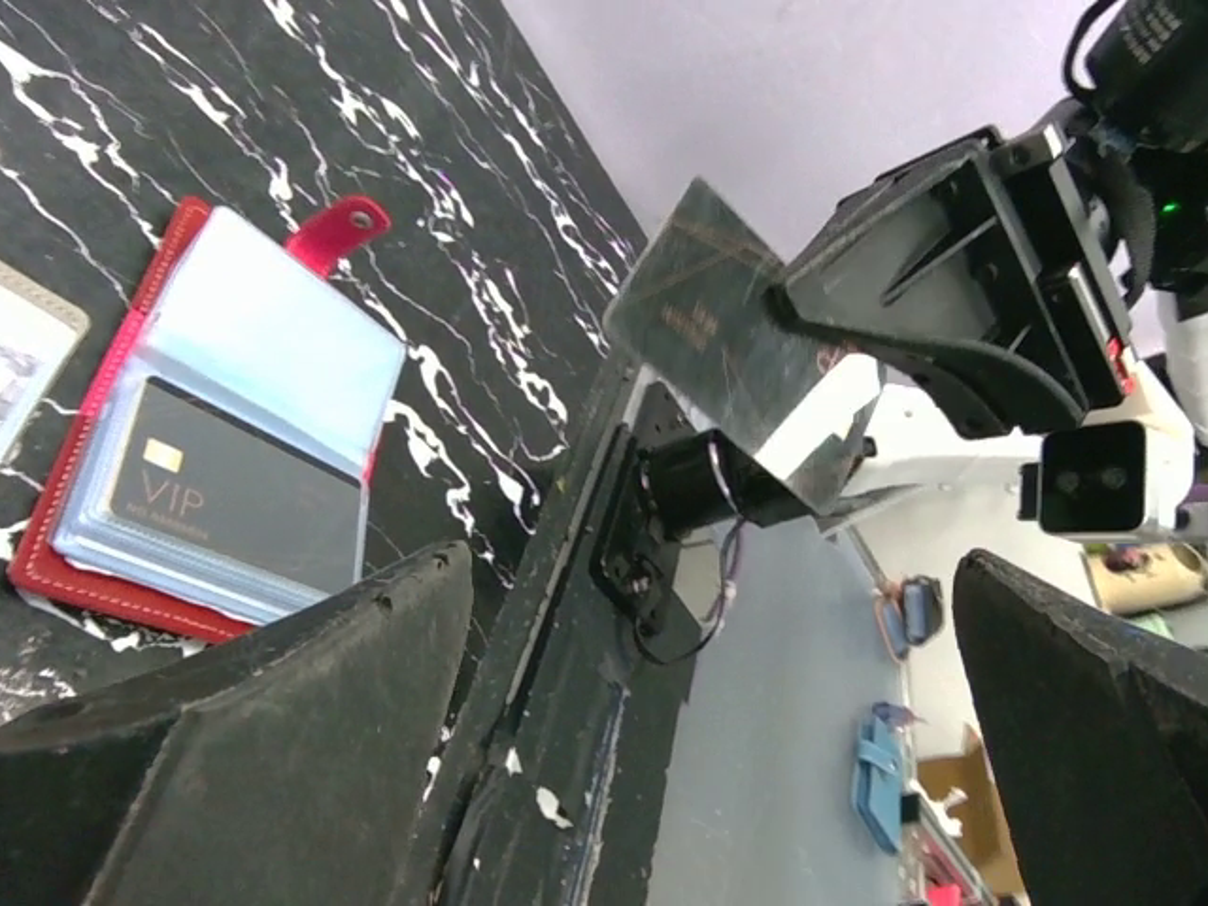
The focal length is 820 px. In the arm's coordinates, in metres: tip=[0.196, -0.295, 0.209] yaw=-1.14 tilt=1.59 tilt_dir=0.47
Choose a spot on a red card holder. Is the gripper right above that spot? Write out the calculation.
Red card holder: at (350, 221)
Going straight down, the gripper lands at: (66, 759)
Offset right in the picture ≈ -0.019 m, after correcting for the viewing angle (in raw pixels, the point is right of the landing spot)
Offset up in the picture ≈ 0.218 m
Picture right, in the arm's axes = (cos(yaw), sin(yaw)) = (cos(-1.14), sin(-1.14)) = (0.418, -0.909)
Picture up, in the arm's axes = (-sin(yaw), cos(yaw)) = (0.909, 0.418)
Move = offset right × picture right + offset up × picture up = -0.019 × (0.418, -0.909) + 0.218 × (0.909, 0.418) = (0.190, 0.108) m
New position = tip + move = (0.196, -0.295) + (0.190, 0.108) = (0.386, -0.187) m
Length of the move = √(0.190² + 0.108²) = 0.219 m
Lined up (within 0.02 m)? 0.219 ≥ 0.02, so no
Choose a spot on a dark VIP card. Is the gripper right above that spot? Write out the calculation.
Dark VIP card: at (221, 489)
Going straight down, the gripper lands at: (66, 759)
Offset right in the picture ≈ -0.006 m, after correcting for the viewing angle (in raw pixels, the point is right of the landing spot)
Offset up in the picture ≈ 0.085 m
Picture right, in the arm's axes = (cos(yaw), sin(yaw)) = (cos(-1.14), sin(-1.14)) = (0.418, -0.909)
Picture up, in the arm's axes = (-sin(yaw), cos(yaw)) = (0.909, 0.418)
Move = offset right × picture right + offset up × picture up = -0.006 × (0.418, -0.909) + 0.085 × (0.909, 0.418) = (0.075, 0.041) m
New position = tip + move = (0.196, -0.295) + (0.075, 0.041) = (0.271, -0.254) m
Length of the move = √(0.075² + 0.041²) = 0.085 m
Lined up (within 0.02 m)? 0.085 ≥ 0.02, so no
